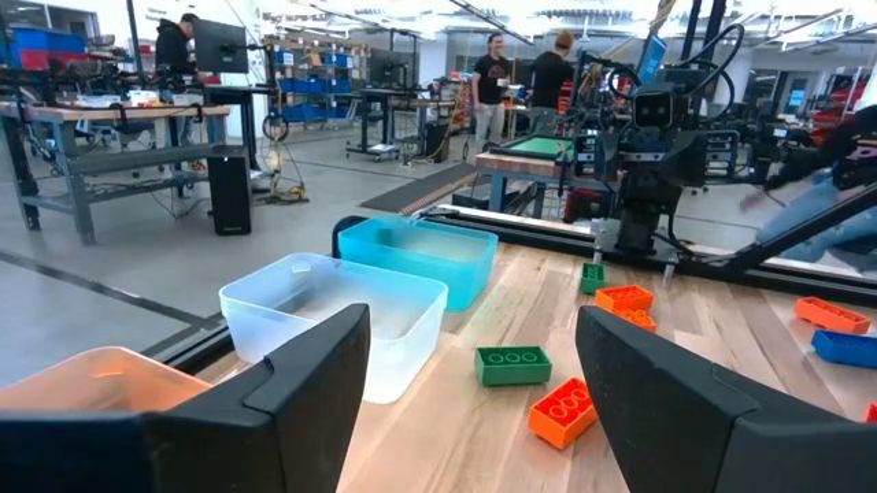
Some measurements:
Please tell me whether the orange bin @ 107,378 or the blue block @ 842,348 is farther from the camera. The blue block
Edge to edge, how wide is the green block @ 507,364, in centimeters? 3.4 cm
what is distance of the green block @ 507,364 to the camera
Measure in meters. 0.394 m
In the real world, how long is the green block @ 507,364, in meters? 0.066 m
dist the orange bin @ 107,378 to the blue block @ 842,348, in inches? 26.4 in
